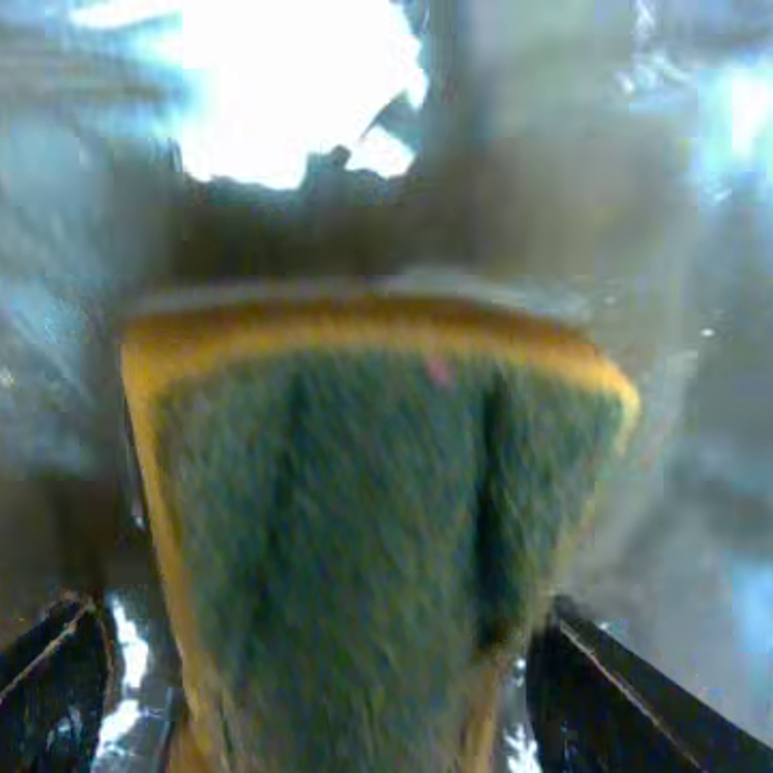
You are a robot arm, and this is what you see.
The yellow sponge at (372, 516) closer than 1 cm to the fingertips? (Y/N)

N

